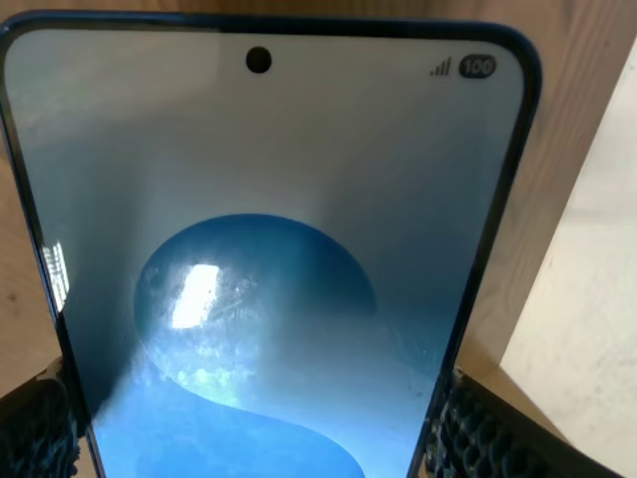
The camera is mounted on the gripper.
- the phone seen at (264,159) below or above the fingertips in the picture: above
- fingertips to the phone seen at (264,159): 5.4 cm
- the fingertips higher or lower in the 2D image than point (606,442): higher
